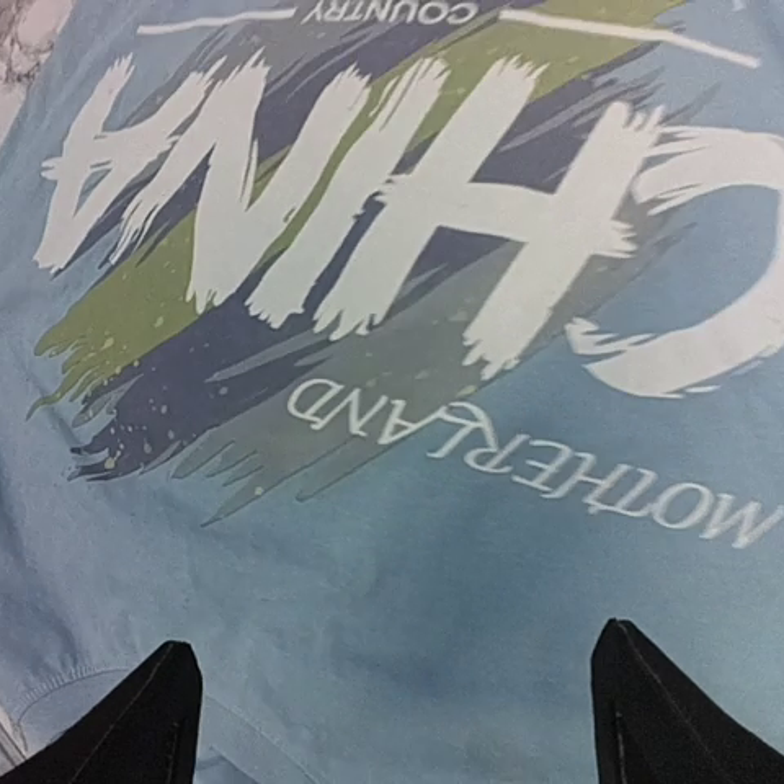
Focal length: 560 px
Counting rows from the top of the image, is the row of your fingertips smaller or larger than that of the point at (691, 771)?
smaller
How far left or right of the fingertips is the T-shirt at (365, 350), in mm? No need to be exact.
left 5 millimetres
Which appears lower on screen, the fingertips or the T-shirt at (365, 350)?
the fingertips
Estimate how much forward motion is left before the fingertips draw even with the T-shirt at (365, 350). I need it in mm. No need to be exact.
105 millimetres
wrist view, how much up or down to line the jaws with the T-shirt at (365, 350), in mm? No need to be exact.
up 20 millimetres
